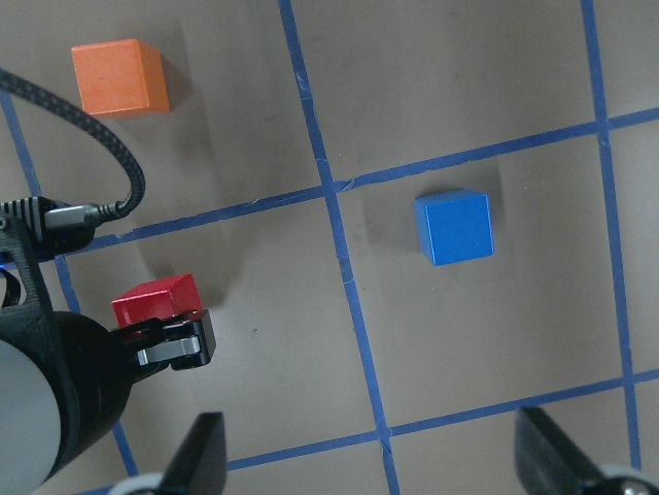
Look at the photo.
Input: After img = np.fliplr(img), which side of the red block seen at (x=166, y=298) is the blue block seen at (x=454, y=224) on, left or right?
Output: Left
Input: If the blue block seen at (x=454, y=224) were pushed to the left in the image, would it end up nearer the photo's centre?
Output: Yes
